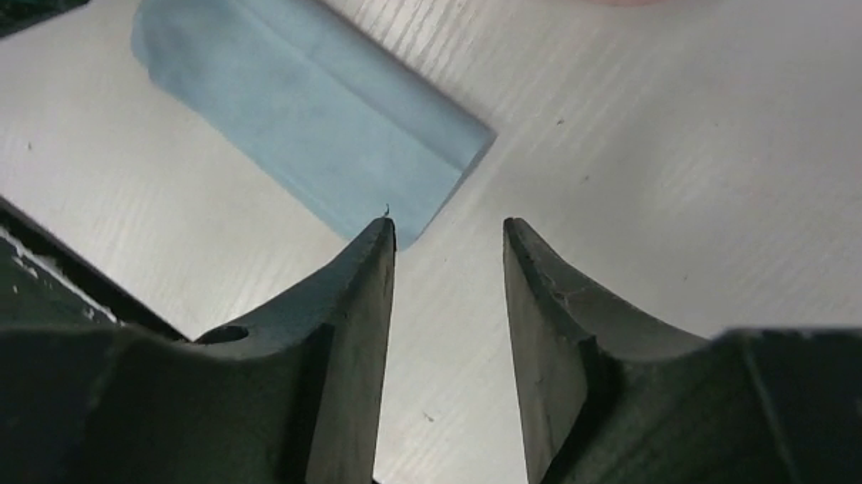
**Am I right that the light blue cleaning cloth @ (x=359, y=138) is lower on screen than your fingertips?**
no

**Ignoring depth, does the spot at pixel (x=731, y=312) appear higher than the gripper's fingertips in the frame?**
no

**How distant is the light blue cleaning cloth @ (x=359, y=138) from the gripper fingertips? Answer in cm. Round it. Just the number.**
6

